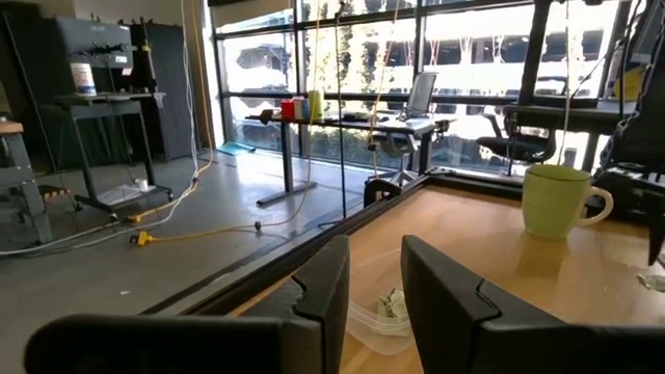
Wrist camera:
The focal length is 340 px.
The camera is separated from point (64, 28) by 2.27 meters.
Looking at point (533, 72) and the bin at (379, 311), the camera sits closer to the bin at (379, 311).
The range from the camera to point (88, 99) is 2.41 meters.
